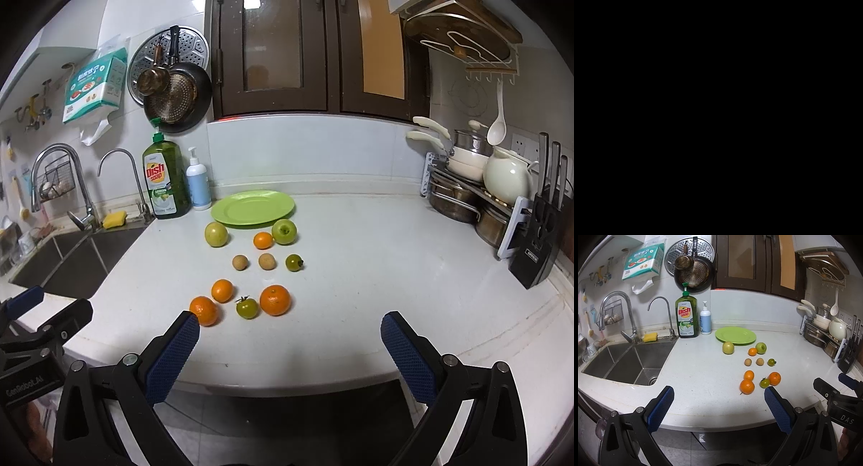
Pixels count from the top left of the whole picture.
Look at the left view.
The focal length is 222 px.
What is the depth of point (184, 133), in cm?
56.2
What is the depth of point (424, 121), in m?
0.501
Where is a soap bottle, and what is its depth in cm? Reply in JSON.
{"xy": [166, 181], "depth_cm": 51.8}
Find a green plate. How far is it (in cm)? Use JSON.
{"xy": [253, 208], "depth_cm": 59.9}
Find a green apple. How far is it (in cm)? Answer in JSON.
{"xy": [284, 231], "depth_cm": 42.9}
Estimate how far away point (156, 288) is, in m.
0.338
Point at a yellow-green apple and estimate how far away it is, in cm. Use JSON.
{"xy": [216, 234], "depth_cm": 42.5}
